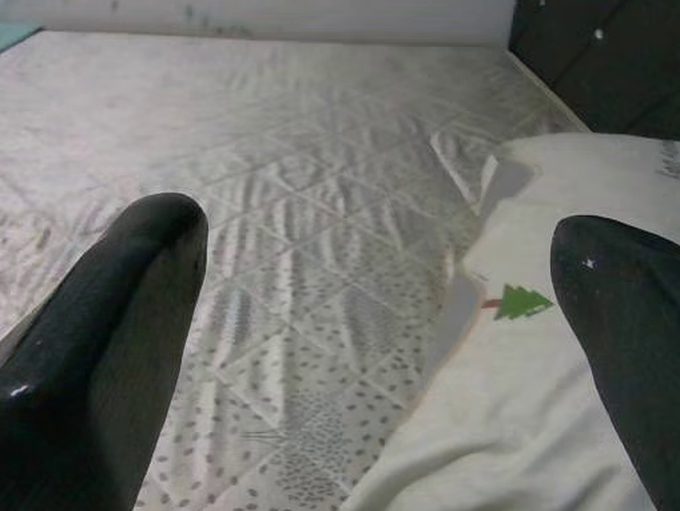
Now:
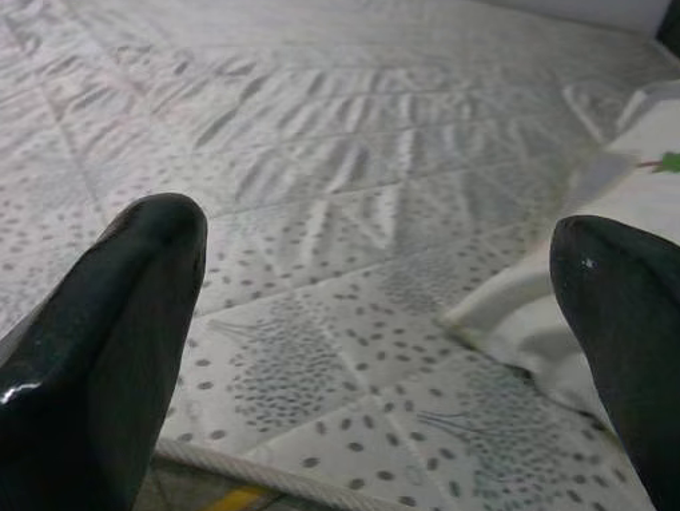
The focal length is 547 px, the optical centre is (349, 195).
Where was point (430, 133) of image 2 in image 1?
[308, 249]
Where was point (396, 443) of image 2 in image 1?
out of view
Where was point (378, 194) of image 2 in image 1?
[264, 353]
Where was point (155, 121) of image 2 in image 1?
hidden
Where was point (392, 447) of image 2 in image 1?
out of view
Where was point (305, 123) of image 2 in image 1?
hidden
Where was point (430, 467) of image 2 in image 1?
out of view
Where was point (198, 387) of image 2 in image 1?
out of view
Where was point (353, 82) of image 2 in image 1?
[226, 201]
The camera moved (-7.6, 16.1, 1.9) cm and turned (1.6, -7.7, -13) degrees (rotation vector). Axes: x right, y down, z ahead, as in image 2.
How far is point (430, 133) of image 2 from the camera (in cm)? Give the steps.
Same point in image 1: (308, 249)
Lens distortion: small
Corrected for the turn = (308, 249) rotated by (-1.6, 7.7, 13) degrees = (368, 262)
Disparity in y = 262 - 133 = 129 px
Pixels from centre = 262 - 195 = 67 px
Depth = (focal length * move down - pixels from centre * move ahead) / disparity = (547 * 16.1 - 67 * 1.9) / 129 = (8806.7 - 127.3) / 129 = 8679.4 / 129 = 67.3 cm
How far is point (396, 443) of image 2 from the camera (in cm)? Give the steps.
Same point in image 1: out of view, so can't triangulate
Estimated depth ~ 31.5 cm
